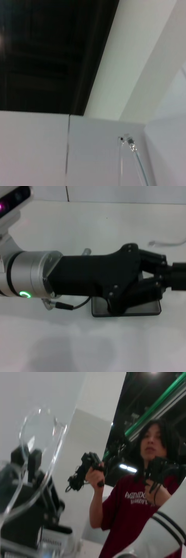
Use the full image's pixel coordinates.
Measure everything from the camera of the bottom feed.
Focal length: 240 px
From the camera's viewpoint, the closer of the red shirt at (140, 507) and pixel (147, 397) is the red shirt at (140, 507).
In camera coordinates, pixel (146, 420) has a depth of 13.8 ft.
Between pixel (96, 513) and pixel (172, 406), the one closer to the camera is pixel (96, 513).
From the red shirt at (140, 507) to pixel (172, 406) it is 9.9 ft.
